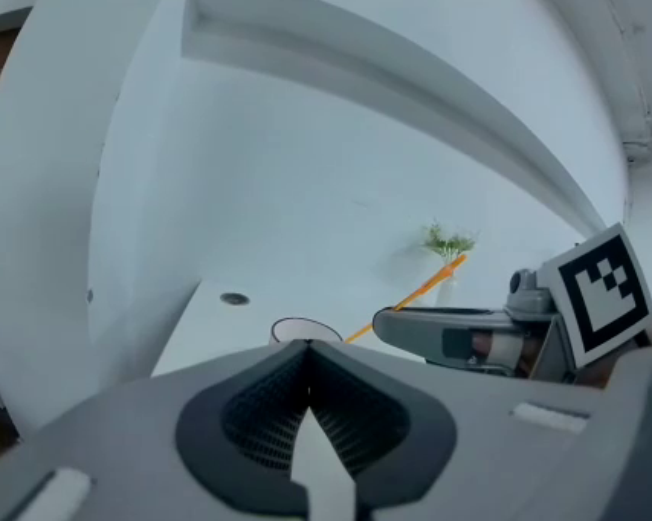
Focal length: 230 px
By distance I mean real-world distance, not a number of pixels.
Query: Compute the norm of the vector from point [469, 361] to point [409, 211]. Answer in a sentence.
Result: The estimated distance from point [409, 211] to point [469, 361] is 642 mm.
Query: Which one is farther, camera-wise: point [333, 226] or point [471, 291]? Answer in a sentence.
Result: When point [333, 226] and point [471, 291] are compared by camera distance, the farther is point [471, 291].
Query: What's the depth to point [469, 361]? Answer in a sentence.
Result: The range from the camera to point [469, 361] is 135 mm.
Query: What distance separates point [228, 57] from point [333, 226]? Answer in a sentence.
Result: A straight line from point [228, 57] to point [333, 226] would be 558 mm long.
Query: Say how far point [475, 332] is from point [466, 242]. Answer in a sentence.
Result: The distance separating point [475, 332] and point [466, 242] is roughly 590 mm.
Query: Estimate the camera's range to point [466, 242]. Answer in a sentence.
Result: By my estimate, point [466, 242] is 624 mm from the camera.
